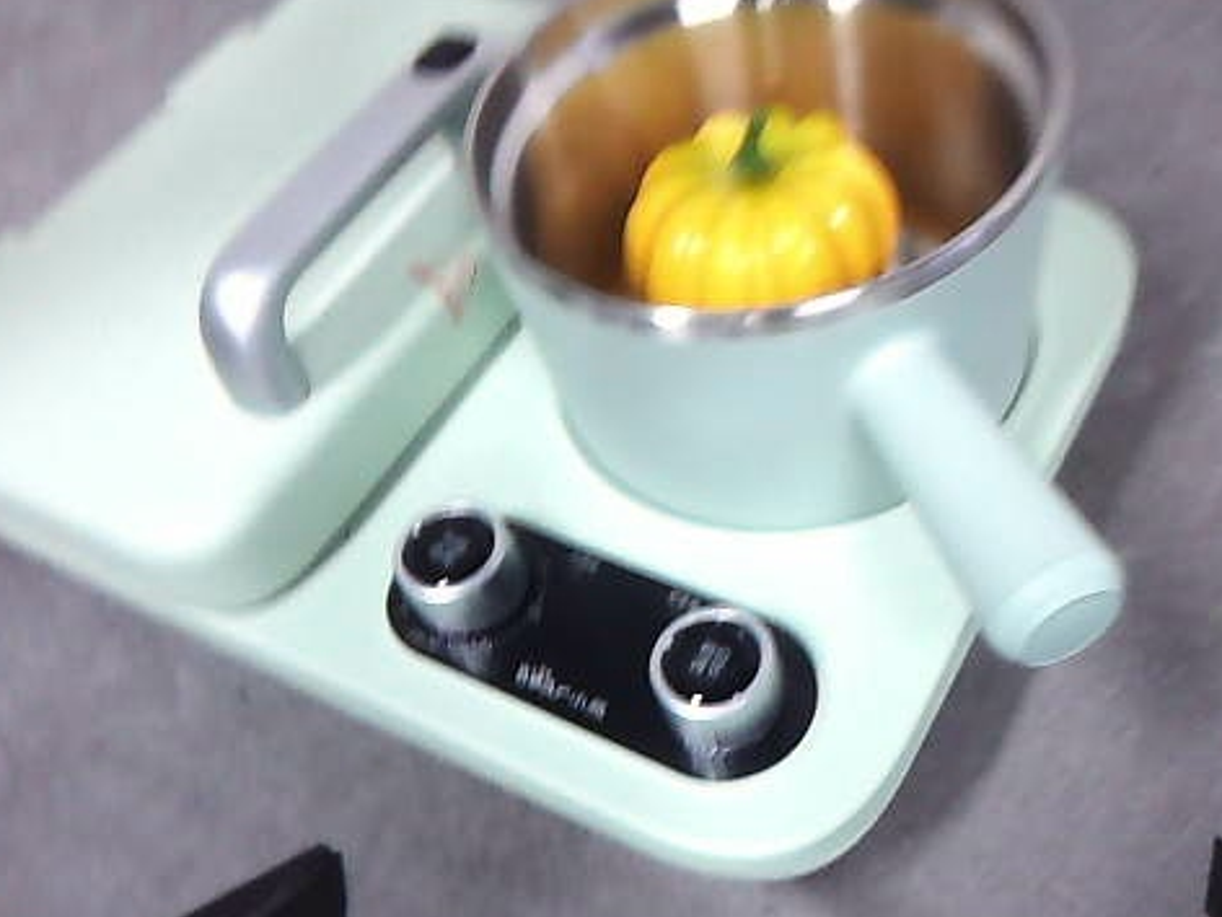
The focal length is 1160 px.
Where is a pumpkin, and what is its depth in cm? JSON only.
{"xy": [759, 211], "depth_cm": 33.3}
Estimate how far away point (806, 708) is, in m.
0.308
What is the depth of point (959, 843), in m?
0.341
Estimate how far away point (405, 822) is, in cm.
36.6
